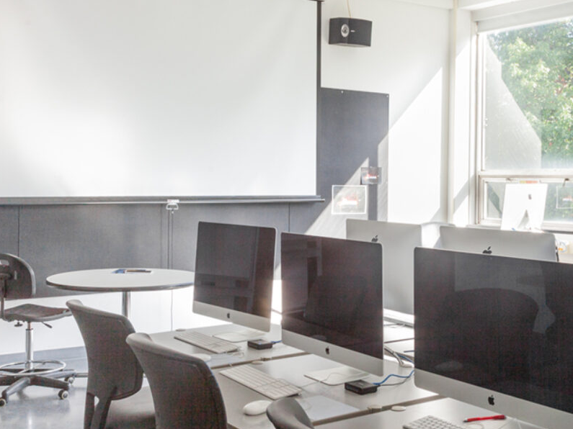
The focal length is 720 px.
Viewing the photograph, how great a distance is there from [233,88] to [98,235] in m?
1.68

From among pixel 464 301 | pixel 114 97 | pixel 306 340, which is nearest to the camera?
pixel 464 301

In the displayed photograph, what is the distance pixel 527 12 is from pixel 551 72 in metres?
0.67

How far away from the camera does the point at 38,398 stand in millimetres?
4578

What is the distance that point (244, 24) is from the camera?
616 centimetres

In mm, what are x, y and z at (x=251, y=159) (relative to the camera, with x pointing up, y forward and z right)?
(479, 6245, -294)

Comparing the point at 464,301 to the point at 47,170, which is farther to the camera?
the point at 47,170

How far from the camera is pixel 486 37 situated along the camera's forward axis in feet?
24.9

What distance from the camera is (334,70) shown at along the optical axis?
6.77 meters

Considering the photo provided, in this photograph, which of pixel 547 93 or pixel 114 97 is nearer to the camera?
pixel 114 97

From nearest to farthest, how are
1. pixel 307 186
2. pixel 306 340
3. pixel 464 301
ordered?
pixel 464 301 < pixel 306 340 < pixel 307 186

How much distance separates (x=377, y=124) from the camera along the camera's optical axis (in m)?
7.04

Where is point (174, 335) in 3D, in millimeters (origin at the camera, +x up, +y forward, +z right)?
(-546, 3284, -505)

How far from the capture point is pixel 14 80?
16.9 feet

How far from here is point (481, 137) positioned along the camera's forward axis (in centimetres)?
766

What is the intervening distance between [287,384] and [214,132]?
385 cm

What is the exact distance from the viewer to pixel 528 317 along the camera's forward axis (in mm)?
1866

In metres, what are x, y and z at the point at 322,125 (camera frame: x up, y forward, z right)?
(0.83, 6.68, 0.34)

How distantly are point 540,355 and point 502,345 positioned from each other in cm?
12

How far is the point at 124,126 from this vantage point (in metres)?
5.62

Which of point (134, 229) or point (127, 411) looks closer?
point (127, 411)

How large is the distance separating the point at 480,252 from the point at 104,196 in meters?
3.45

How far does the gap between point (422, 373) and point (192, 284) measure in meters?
2.67
